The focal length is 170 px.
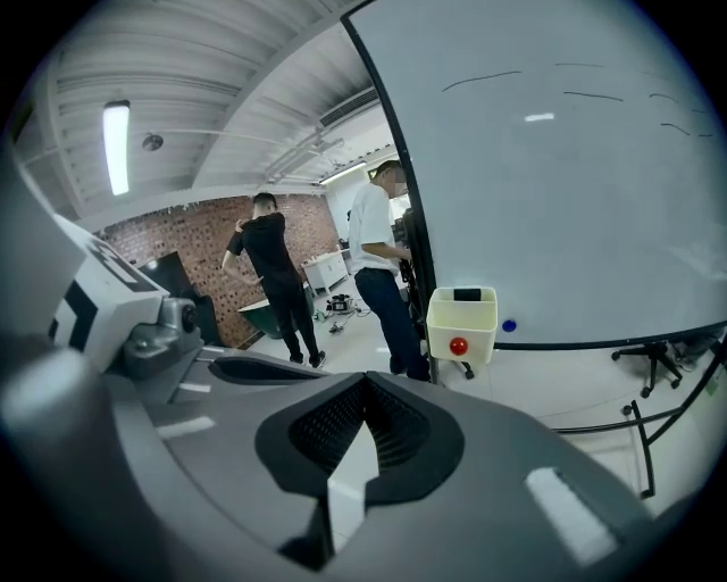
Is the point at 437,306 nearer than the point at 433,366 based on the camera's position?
Yes

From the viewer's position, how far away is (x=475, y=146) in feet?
0.69

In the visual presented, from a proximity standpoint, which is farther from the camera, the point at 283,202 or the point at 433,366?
the point at 283,202

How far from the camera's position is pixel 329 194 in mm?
4124

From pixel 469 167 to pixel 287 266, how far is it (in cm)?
141.4

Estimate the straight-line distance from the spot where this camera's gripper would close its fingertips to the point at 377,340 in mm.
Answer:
1799

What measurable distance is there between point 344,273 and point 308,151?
8.660ft

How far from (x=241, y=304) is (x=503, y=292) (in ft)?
10.56

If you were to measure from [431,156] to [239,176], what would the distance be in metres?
3.65

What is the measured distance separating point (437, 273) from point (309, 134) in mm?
3089

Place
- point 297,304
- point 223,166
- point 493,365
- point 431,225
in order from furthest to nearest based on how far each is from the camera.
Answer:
point 223,166
point 297,304
point 493,365
point 431,225

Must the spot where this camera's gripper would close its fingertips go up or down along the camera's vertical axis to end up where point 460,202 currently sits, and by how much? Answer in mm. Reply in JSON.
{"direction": "up", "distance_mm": 209}

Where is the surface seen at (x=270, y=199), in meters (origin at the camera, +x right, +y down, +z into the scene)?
(-0.715, -0.677, 1.134)

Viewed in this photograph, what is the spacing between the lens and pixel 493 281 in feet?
0.98

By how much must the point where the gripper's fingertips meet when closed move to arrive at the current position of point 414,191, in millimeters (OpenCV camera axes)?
(104, -240, 194)

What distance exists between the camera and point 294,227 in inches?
138.33

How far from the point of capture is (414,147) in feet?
0.85

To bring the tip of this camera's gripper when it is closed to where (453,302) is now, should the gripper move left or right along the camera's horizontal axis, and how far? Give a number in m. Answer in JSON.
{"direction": "right", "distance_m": 0.184}

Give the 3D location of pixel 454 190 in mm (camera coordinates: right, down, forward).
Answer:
(166, -178, 267)

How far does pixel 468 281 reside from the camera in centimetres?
32.7

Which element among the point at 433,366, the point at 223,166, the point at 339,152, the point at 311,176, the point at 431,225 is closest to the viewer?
the point at 431,225

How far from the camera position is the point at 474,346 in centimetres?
26.2

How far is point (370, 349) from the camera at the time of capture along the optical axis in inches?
67.78

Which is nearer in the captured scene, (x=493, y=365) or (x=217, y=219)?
(x=493, y=365)

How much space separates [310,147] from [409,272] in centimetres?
286.6

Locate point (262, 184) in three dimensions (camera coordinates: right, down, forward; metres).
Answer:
(-2.001, -2.038, 2.799)

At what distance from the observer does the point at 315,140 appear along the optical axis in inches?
86.84
